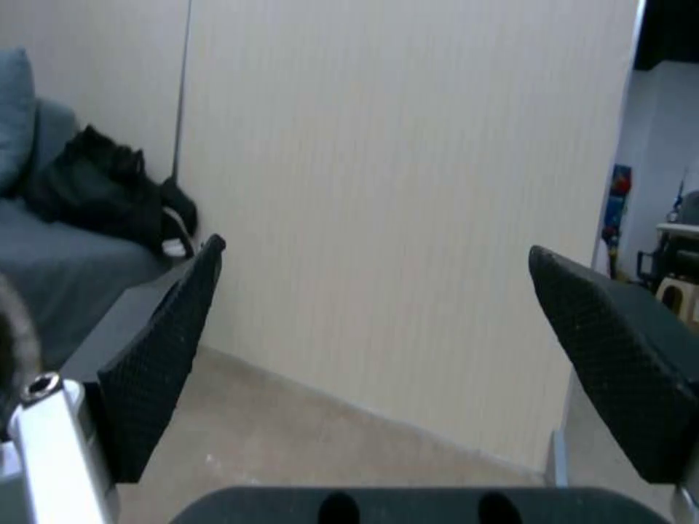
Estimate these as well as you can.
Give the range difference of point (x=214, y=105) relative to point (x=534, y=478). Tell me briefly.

I'd say 18.5 centimetres.

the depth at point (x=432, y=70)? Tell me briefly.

It's roughly 99.2 centimetres from the lens.

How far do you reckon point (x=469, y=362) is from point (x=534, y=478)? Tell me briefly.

Just about 29.1 centimetres.

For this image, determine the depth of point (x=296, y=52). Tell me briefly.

108.2 centimetres.

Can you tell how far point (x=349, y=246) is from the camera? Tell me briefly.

About 108.3 centimetres.

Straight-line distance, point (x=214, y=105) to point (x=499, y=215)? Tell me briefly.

Close to 92.0 centimetres.

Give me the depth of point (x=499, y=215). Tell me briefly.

It's about 97.5 centimetres away.

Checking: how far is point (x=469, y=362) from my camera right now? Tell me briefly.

I'd estimate 101.7 centimetres.

